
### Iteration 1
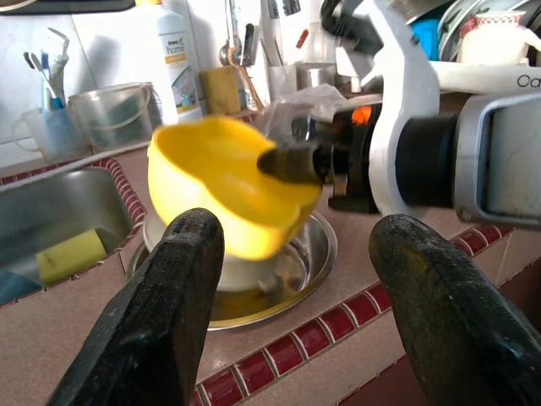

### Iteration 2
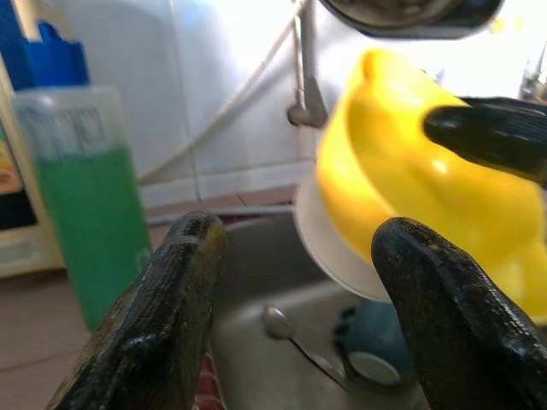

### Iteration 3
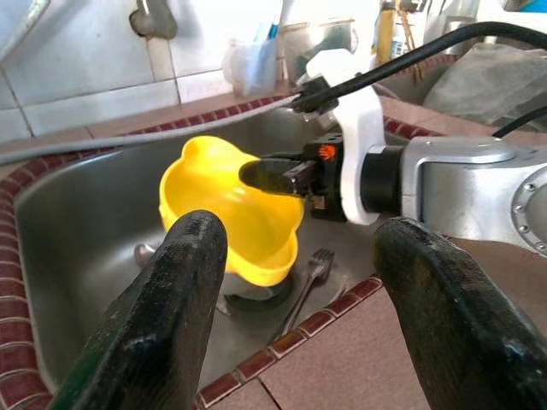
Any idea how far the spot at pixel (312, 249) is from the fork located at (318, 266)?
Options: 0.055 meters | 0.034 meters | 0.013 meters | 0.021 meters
0.034 meters

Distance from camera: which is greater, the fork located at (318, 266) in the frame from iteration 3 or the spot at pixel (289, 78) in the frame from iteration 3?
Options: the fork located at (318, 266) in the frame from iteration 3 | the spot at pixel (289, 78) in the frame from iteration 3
the spot at pixel (289, 78) in the frame from iteration 3

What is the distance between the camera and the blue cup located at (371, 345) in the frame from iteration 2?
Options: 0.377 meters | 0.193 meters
0.377 meters

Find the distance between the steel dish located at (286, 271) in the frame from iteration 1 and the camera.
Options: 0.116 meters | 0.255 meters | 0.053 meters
0.255 meters

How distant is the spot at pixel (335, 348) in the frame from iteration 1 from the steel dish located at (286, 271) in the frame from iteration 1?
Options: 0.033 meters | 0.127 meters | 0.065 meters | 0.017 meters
0.065 meters

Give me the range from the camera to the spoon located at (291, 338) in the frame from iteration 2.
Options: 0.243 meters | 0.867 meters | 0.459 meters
0.459 meters

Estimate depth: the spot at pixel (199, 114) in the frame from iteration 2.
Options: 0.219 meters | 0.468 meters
0.468 meters

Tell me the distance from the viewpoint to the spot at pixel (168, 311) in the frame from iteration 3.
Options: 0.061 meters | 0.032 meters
0.061 meters

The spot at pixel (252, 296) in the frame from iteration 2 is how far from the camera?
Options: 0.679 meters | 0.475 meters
0.475 meters

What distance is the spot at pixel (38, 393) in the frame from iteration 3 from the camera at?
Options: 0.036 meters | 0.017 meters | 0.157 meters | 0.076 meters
0.157 meters

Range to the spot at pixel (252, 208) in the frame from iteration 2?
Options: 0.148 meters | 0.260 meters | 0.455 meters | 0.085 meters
0.455 meters

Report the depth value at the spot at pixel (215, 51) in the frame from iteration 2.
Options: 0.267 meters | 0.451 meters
0.451 meters

